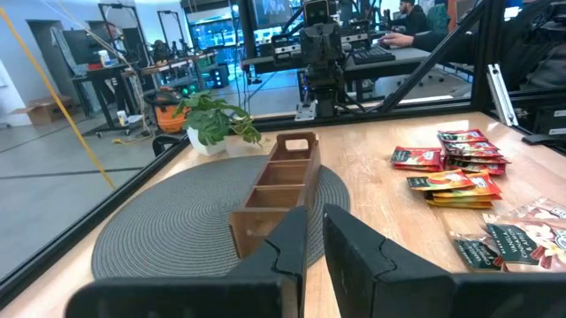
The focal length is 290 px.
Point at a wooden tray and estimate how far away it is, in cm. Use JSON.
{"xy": [284, 189], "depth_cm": 37.4}
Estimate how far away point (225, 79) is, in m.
4.329
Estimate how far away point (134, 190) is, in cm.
55.2
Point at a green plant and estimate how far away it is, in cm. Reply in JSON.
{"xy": [209, 119], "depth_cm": 58.5}
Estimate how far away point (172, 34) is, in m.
4.263
